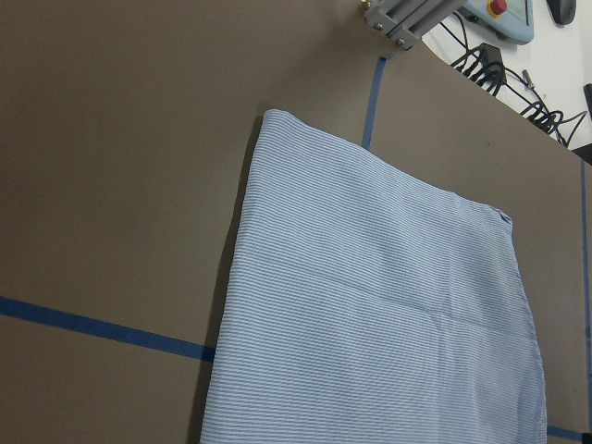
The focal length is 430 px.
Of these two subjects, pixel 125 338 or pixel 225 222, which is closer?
pixel 125 338

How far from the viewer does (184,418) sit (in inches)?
11.65

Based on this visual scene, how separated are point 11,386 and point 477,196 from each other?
0.48 m

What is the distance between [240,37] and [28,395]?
32.1cm

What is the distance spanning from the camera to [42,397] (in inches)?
10.11

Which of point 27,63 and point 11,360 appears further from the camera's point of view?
point 27,63

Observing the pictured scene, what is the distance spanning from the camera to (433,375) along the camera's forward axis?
16.00 inches

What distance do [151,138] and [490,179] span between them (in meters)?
0.41

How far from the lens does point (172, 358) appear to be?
0.30 m

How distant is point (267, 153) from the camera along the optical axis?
36.6cm

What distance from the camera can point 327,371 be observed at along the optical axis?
349 mm

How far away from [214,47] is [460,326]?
0.36 meters

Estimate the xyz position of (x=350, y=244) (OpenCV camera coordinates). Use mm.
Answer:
(48, 18, 388)

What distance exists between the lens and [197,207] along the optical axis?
333 millimetres

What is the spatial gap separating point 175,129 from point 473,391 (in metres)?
0.37

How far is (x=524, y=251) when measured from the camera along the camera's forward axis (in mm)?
536

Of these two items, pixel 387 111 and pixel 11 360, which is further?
pixel 387 111

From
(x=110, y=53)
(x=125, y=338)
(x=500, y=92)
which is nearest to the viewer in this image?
(x=125, y=338)

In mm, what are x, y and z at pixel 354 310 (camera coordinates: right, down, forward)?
(51, 75, 375)

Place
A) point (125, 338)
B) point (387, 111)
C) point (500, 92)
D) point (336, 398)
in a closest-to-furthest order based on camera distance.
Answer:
point (125, 338) < point (336, 398) < point (387, 111) < point (500, 92)

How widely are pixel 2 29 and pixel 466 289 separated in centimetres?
46.3

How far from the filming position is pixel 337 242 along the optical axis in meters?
0.38

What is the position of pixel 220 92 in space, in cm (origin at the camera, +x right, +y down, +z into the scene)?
(-6.4, -11.2, 36.6)
